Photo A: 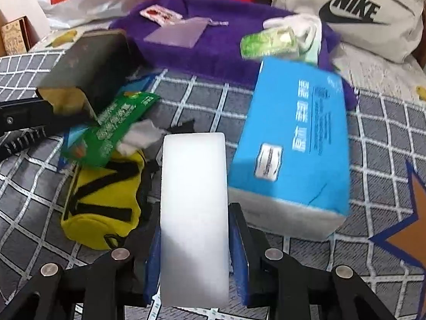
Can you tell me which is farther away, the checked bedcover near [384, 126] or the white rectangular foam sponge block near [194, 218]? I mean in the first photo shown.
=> the checked bedcover
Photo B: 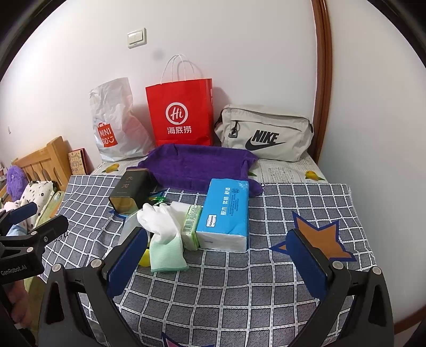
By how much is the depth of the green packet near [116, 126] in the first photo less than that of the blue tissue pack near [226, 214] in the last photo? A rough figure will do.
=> 7 cm
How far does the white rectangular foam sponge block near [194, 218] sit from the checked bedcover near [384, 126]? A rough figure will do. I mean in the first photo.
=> 27 cm
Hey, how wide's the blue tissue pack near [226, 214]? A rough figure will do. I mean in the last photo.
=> 9 cm
